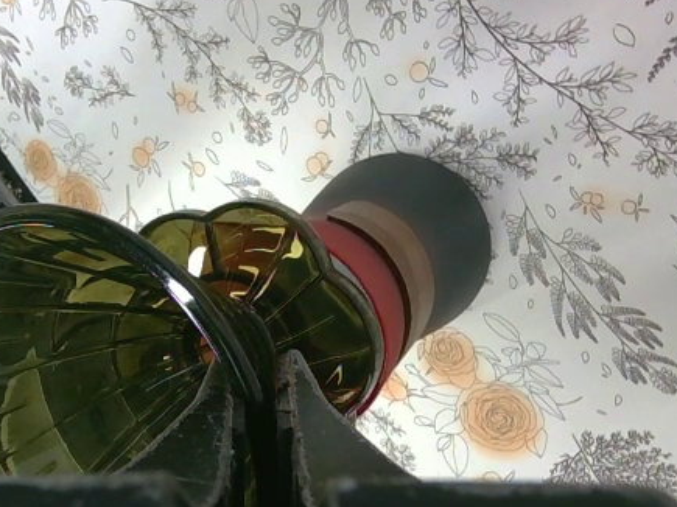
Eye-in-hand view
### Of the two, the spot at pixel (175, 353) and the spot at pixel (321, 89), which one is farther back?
The spot at pixel (321, 89).

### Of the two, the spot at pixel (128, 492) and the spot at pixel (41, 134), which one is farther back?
The spot at pixel (41, 134).

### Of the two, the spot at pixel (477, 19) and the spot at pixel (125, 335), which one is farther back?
The spot at pixel (477, 19).

